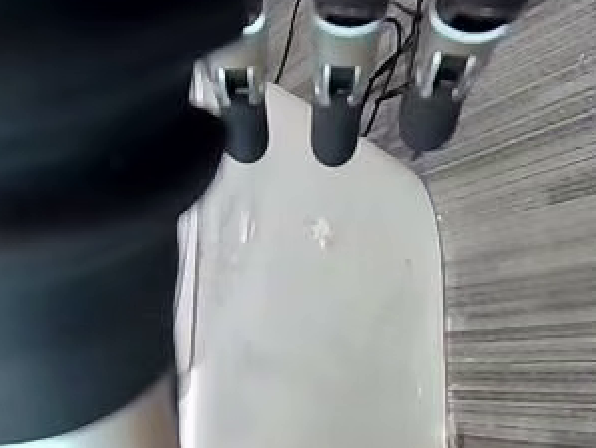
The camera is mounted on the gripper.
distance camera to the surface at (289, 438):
617mm
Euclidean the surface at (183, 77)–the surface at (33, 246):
20mm
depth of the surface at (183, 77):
58mm
